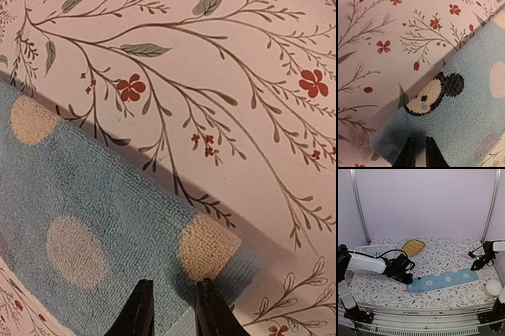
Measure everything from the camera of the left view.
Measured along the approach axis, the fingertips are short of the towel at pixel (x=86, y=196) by 39mm.
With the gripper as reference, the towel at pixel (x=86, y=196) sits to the left.
